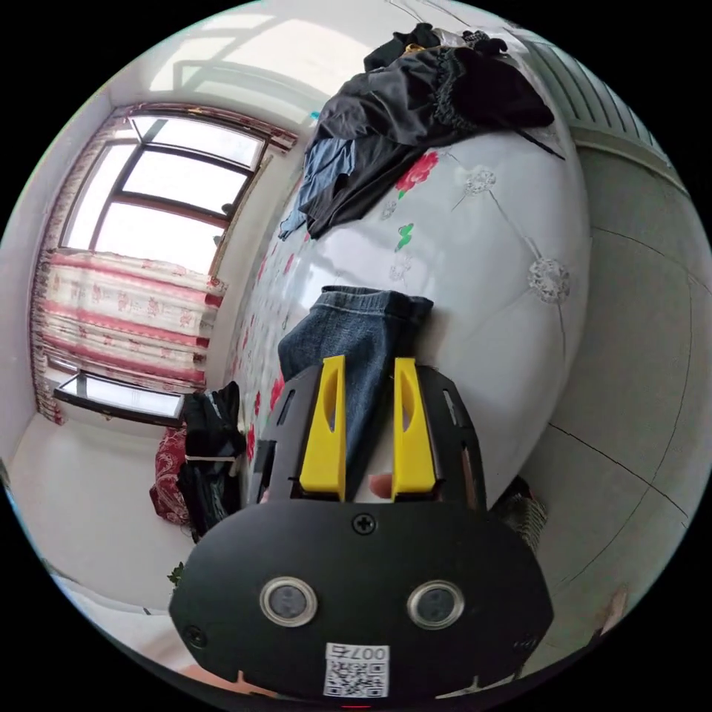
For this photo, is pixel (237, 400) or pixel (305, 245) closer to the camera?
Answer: pixel (305, 245)
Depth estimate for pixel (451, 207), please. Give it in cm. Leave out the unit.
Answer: 14.9
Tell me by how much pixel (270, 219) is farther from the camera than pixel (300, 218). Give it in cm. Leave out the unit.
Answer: 83.4
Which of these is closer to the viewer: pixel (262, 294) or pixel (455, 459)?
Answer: pixel (455, 459)
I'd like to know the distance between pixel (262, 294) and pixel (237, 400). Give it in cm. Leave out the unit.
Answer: 51.2
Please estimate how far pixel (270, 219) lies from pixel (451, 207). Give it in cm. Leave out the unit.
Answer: 187.8
